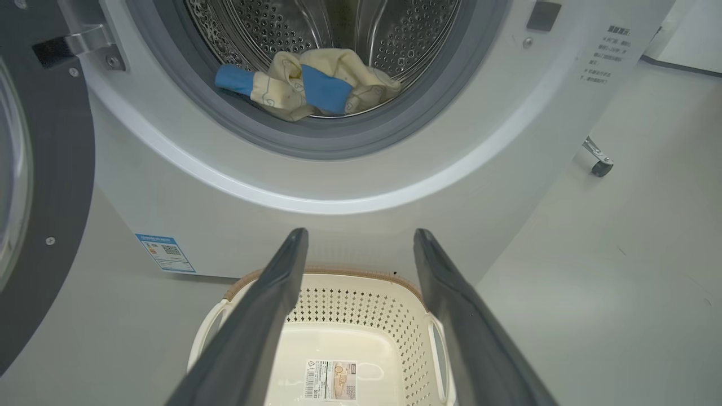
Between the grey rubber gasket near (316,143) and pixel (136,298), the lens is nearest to the grey rubber gasket near (316,143).
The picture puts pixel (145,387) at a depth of 39.4 centimeters.
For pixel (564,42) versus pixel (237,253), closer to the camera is pixel (564,42).
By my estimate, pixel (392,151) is 32.6 centimeters from the camera.
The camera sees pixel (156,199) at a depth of 36.0 centimeters.
